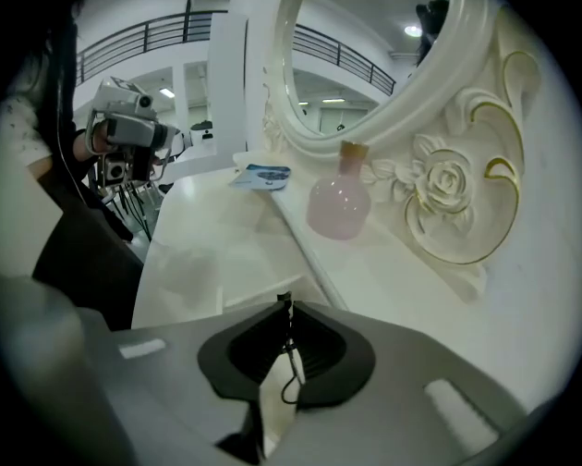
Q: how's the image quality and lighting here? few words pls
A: Bright indoor light, slightly soft, dark vignetted corners
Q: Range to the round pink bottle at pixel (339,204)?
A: 14.5 cm
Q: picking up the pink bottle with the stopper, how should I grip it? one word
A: Gently
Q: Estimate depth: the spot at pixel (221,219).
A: 32.9 cm
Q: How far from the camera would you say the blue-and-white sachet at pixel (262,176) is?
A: 29.3 cm
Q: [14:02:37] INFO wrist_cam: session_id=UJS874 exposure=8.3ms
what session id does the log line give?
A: The session id in the log is UJS874.
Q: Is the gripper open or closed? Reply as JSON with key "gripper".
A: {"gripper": "closed"}
